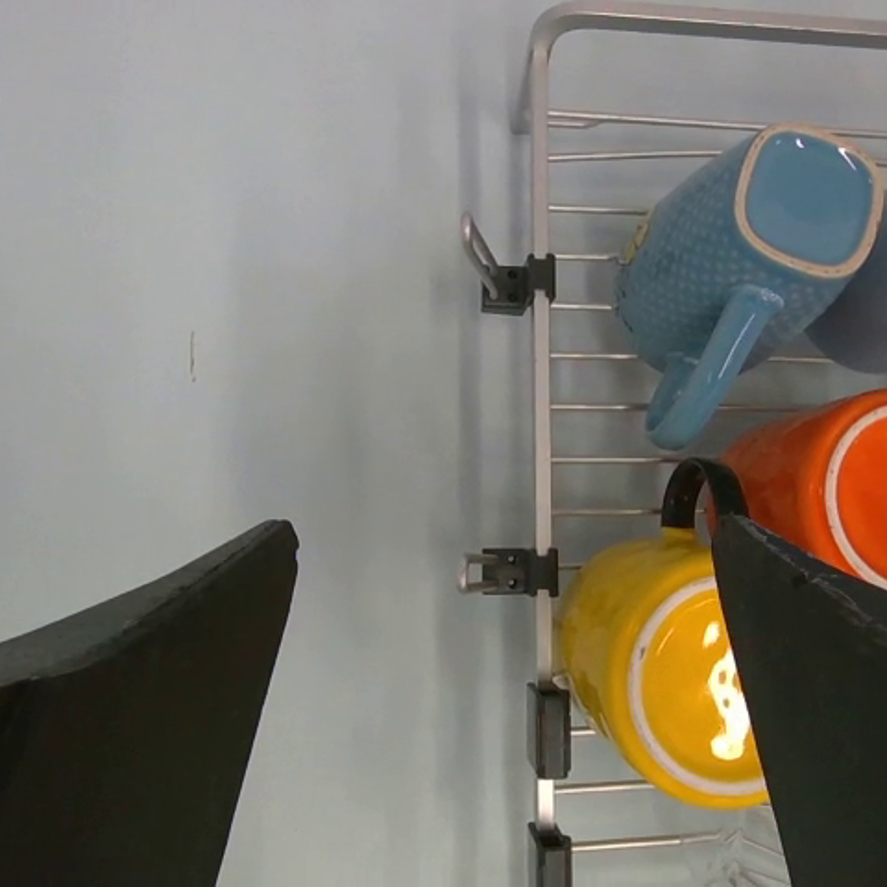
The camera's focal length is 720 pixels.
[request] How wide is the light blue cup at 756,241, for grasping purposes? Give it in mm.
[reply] 72
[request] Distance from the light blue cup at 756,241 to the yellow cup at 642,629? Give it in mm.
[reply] 129
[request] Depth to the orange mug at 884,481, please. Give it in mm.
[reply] 249
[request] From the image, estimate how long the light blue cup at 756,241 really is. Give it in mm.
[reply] 119
